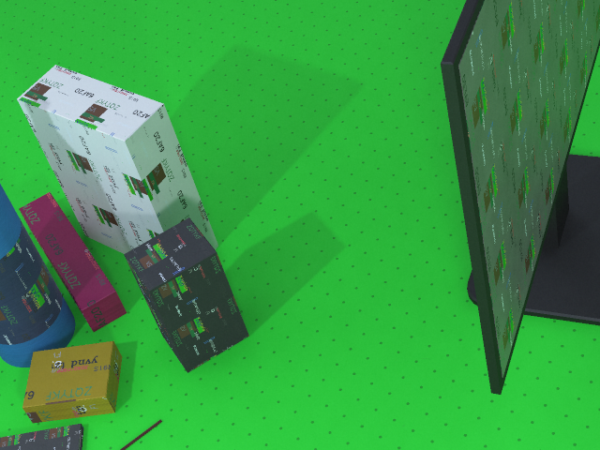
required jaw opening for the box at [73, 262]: 0.04 m
